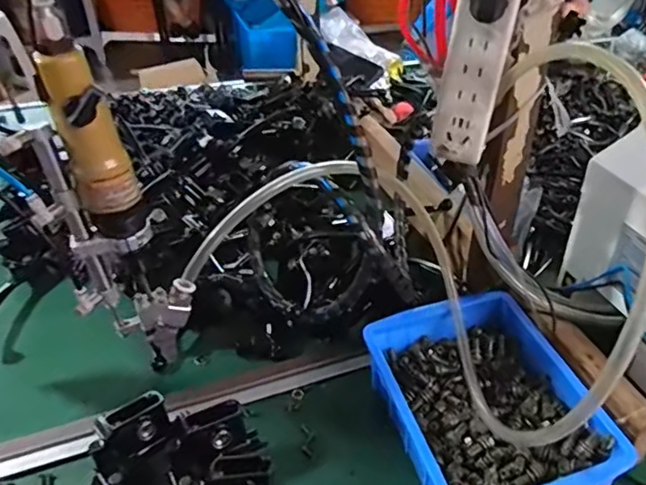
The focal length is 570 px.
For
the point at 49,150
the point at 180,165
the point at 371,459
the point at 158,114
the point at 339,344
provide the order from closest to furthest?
the point at 49,150 → the point at 371,459 → the point at 339,344 → the point at 180,165 → the point at 158,114

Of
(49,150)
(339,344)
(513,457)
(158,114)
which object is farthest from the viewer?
(158,114)

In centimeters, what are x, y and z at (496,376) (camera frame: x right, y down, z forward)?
(18.7, 14.4, 58.8)

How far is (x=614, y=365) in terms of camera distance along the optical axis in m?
0.333

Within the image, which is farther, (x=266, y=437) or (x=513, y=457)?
(x=266, y=437)

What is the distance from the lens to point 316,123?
98.1 centimetres

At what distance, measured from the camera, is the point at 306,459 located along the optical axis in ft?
1.855

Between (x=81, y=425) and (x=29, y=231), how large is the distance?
0.334 metres

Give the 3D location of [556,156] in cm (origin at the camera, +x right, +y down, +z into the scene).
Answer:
(41.4, -15.2, 96.4)

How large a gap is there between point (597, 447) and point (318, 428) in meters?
0.276

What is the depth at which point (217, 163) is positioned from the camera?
96.3cm

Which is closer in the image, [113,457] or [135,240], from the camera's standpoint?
[135,240]

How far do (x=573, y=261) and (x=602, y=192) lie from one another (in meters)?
0.099

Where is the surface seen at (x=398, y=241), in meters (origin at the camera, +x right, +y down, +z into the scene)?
(0.097, -0.001, 0.716)

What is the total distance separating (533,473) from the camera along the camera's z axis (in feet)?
1.567

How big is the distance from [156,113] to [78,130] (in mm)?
766

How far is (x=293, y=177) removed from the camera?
0.530 m

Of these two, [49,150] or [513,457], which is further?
[513,457]

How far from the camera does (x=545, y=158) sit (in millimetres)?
955

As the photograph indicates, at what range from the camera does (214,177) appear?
3.170 feet

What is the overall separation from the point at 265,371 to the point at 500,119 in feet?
1.237

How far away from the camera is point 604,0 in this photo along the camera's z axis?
2.058 metres

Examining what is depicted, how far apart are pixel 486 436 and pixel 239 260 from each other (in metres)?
0.380
